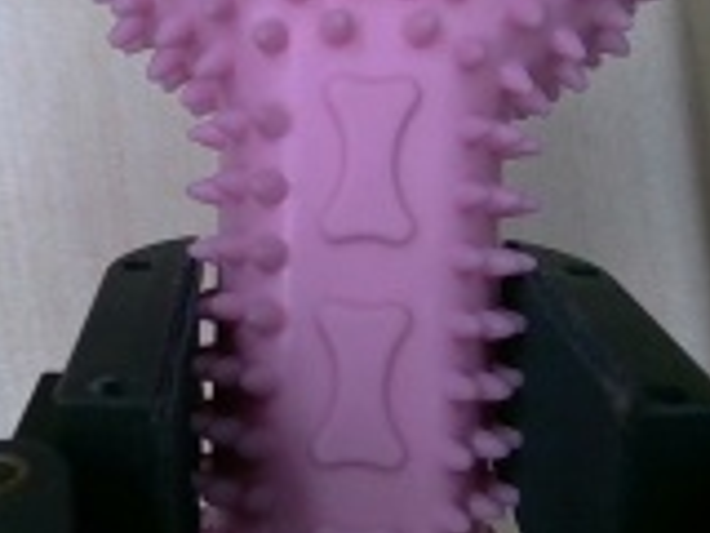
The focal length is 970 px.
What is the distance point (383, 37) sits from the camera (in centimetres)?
7.7

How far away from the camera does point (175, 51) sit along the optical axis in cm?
8.0

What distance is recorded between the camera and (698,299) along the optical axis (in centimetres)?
15.0

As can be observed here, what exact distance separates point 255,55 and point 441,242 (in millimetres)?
21

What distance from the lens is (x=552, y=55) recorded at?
79mm

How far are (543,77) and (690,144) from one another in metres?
0.079

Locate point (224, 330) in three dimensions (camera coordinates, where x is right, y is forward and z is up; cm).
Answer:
(-1.1, 8.0, -0.5)

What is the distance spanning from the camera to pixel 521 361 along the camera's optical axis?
0.087 meters

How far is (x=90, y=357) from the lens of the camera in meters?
0.073

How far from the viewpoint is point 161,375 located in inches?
2.82

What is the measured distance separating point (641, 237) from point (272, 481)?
0.091 meters

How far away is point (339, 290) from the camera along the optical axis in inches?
3.00

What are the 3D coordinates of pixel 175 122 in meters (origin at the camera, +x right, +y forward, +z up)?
(-0.029, 0.150, 0.023)

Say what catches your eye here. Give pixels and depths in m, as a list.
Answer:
- pink spiky bone-shaped toy [370,157]: 0.076 m

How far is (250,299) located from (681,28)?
0.334ft
